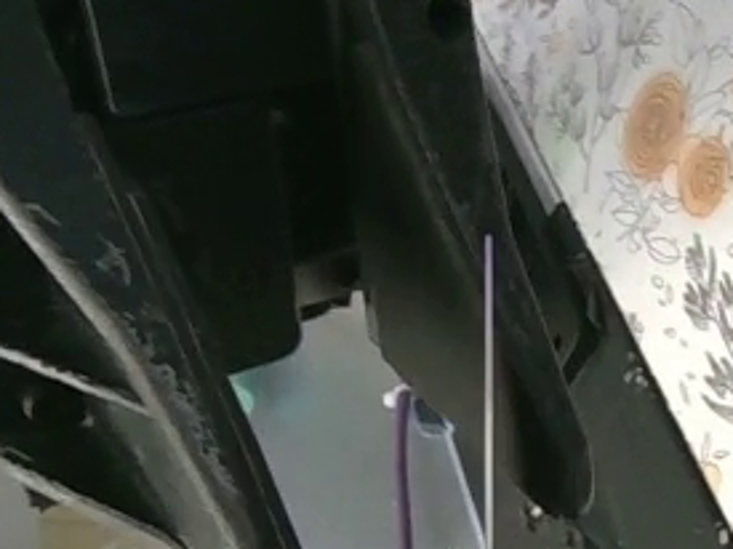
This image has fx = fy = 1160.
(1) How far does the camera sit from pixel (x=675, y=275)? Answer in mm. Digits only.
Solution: 398
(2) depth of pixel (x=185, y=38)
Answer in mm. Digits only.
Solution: 197
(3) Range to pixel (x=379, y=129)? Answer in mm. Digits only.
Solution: 185
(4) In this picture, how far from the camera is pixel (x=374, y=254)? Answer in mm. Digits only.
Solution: 205
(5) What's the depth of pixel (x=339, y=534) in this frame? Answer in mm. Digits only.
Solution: 650
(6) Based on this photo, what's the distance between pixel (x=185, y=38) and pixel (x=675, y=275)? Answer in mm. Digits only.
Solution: 246
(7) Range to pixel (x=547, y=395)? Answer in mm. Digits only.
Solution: 163
